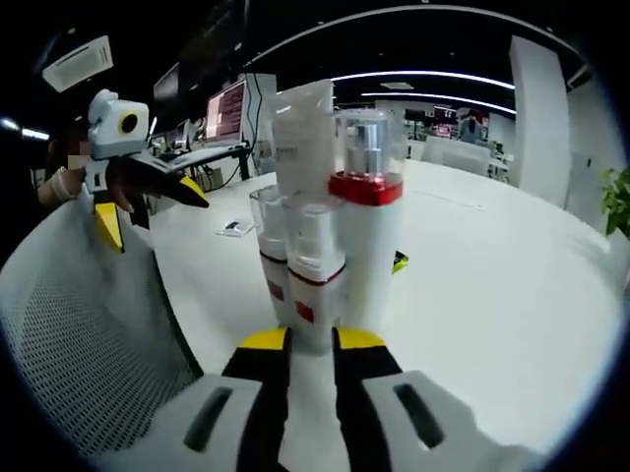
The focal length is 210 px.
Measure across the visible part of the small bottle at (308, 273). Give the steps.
True size ≈ 3.1 cm
Edge pixels: (289, 275), (343, 272)
Apparent size = √((343 - 289)² + (275 - 272)²) = 54 px
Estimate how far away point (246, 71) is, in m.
3.412
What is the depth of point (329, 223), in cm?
9.8
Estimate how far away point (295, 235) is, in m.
0.103
